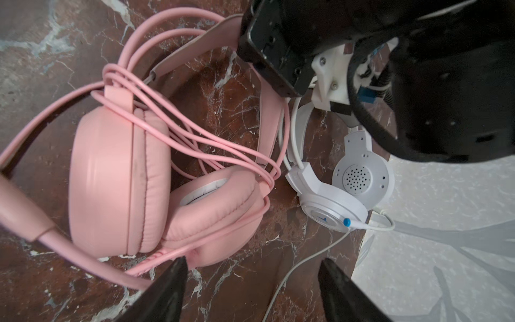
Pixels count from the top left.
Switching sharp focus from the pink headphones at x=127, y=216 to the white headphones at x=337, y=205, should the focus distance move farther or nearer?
farther

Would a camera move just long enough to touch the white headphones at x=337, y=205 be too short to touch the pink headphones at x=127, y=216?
no

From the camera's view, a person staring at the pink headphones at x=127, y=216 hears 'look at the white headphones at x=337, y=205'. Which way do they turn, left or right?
right

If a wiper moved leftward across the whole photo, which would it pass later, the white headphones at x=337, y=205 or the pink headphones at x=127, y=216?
the pink headphones

